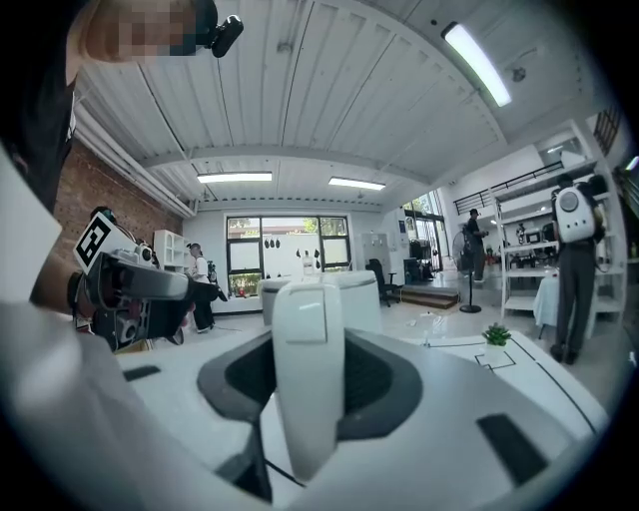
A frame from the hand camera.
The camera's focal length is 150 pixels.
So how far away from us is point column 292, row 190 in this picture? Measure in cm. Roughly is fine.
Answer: about 338 centimeters
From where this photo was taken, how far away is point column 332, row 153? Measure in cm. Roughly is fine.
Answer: about 217 centimeters
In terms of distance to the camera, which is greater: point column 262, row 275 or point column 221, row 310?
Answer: point column 262, row 275
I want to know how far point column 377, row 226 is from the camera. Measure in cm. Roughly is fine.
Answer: about 449 centimeters
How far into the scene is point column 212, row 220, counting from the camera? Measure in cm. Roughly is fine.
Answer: about 346 centimeters
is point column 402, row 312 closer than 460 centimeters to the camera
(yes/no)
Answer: yes
